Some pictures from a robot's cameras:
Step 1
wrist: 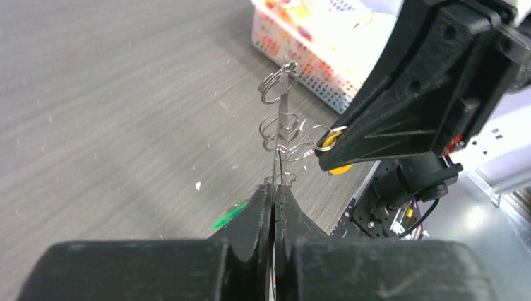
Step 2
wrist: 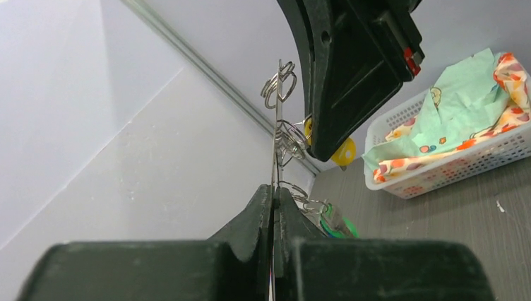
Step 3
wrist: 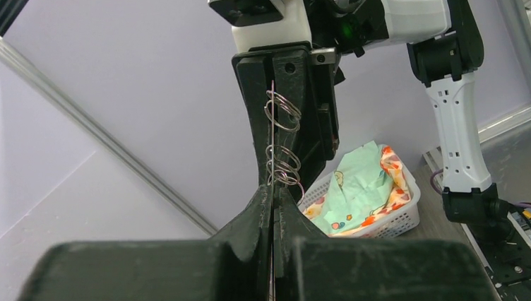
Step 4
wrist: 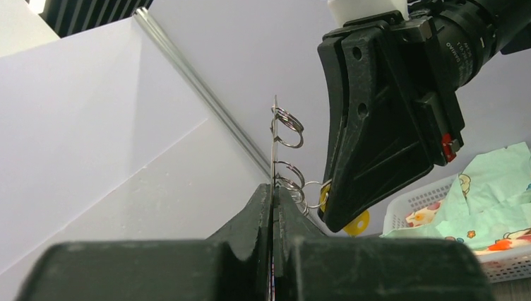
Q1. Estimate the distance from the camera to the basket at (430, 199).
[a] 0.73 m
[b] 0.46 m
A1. a

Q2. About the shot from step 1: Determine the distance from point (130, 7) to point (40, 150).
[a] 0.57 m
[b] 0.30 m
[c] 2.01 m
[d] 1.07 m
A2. b

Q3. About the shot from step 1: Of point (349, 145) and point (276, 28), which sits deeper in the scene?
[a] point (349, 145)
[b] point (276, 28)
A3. b

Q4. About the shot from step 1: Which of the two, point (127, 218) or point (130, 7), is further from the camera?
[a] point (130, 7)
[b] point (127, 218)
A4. a

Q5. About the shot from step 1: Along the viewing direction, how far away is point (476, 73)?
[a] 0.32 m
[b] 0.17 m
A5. b

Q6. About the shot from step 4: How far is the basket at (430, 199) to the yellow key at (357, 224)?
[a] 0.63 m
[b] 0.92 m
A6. a

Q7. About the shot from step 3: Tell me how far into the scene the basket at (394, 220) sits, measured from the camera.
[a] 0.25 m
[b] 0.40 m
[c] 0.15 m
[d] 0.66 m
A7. d

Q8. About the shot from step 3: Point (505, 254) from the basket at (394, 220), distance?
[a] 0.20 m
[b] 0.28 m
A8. a

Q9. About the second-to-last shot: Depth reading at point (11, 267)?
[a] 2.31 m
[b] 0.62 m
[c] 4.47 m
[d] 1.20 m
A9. b

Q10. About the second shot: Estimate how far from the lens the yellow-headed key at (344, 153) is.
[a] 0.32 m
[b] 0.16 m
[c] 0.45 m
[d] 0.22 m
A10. d

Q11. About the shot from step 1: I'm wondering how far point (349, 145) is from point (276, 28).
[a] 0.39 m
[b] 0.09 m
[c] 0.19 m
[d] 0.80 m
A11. a

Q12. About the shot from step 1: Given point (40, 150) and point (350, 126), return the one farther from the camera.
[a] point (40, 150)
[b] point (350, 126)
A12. a

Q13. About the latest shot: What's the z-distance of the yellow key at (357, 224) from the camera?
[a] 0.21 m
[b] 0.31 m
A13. a

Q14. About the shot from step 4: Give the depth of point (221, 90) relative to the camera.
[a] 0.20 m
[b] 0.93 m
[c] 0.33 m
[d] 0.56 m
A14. b

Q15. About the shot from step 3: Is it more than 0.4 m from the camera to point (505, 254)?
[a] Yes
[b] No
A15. a

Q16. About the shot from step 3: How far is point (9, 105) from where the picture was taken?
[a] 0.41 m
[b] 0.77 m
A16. b

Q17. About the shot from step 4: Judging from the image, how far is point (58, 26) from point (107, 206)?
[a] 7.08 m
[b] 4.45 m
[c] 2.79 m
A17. c

